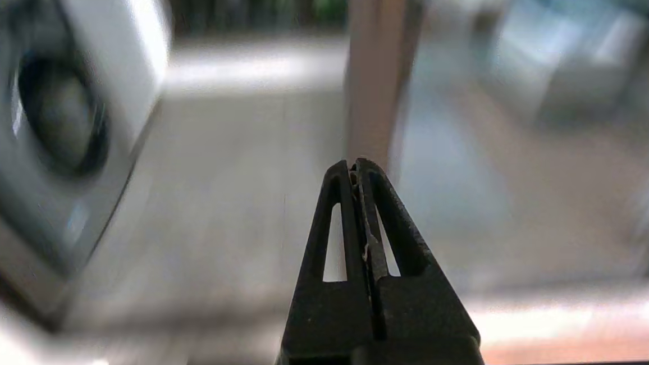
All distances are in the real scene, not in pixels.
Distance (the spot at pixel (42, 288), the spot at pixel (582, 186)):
83.8 in
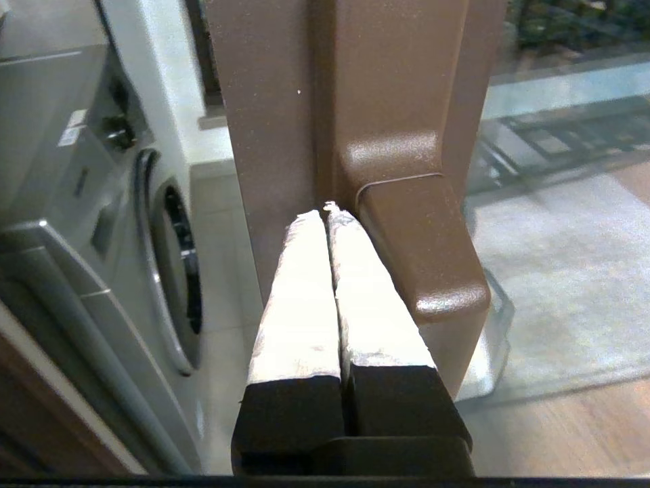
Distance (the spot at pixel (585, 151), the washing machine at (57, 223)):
80.8 in
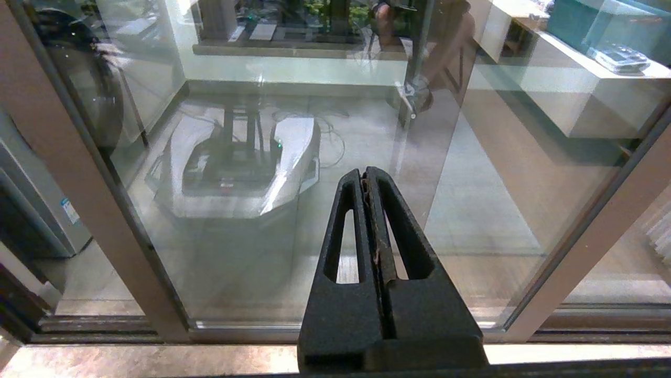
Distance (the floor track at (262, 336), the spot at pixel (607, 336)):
39.6 in
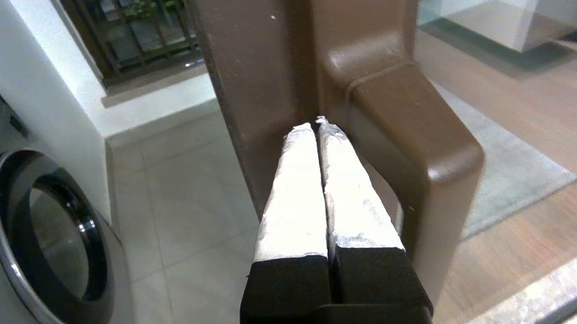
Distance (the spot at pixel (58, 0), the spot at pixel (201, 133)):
33.0 in
